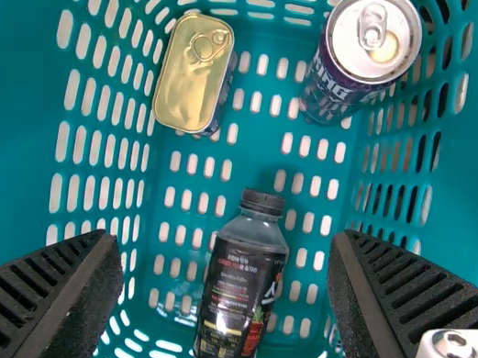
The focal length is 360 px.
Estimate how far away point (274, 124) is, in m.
0.36
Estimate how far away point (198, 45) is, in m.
0.31
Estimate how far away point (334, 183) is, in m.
0.36
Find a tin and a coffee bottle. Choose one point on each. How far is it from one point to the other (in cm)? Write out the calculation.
Tin: at (195, 74), depth ≈ 31.1 cm
Coffee bottle: at (238, 300), depth ≈ 30.3 cm
Gap in the image plane ≈ 19.8 cm
Depth gap = 31.1 − 30.3 = 0.8 cm
Straight-line distance = √(gap in the image plane² + depth gap²) = √(19.8² + 0.8²) = 19.8 cm
